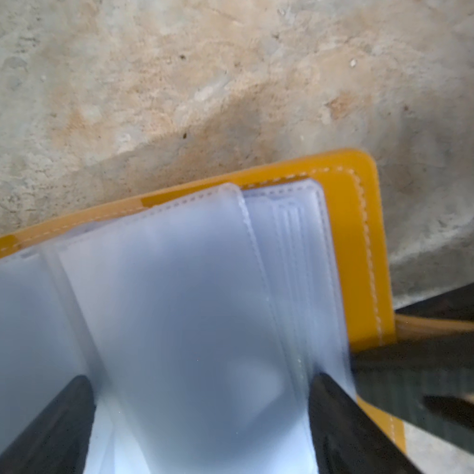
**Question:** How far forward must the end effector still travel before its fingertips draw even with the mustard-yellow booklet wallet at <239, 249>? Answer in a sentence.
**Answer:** Along the tool axis, the mustard-yellow booklet wallet at <239, 249> sits beyond the tool tip by 1.2 cm.

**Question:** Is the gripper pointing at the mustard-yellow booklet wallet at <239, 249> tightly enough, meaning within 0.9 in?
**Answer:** No

